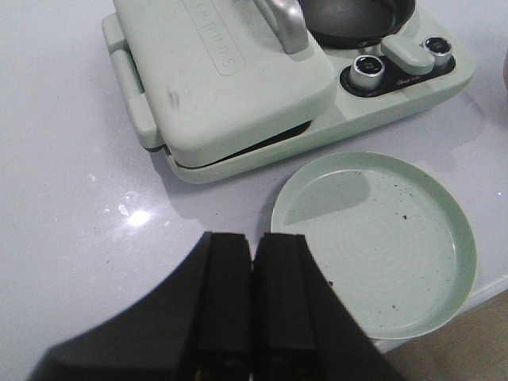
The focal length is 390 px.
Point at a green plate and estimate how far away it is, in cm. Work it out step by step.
Pixel: (390, 240)
Endpoints: (314, 161), (454, 314)
Apparent size = sqrt((454 - 314)**2 + (314 - 161)**2) = 207 px
Actual size ~ 18.3 cm
Depth = focal length * actual size / apparent size = 390 * 18.3 / 207 = 34.5 cm
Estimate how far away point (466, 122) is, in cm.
45.8
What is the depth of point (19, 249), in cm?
37.2
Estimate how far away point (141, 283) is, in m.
0.355
